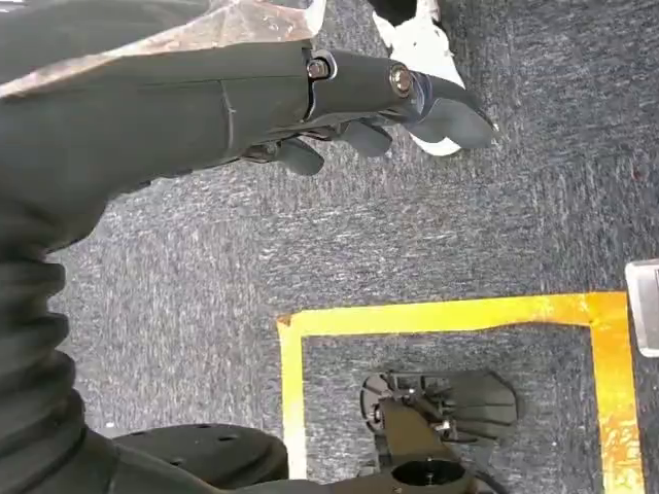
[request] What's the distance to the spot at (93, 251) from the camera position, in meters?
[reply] I'd estimate 1.092 meters.
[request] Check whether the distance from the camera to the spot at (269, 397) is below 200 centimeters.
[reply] Yes
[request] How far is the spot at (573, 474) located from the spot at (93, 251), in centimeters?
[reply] roughly 107.1 centimeters
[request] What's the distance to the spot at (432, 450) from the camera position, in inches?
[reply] Maybe 12.7 inches.
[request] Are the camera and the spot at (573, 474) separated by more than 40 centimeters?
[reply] Yes
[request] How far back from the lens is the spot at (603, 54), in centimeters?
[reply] 55.3 centimeters or so.
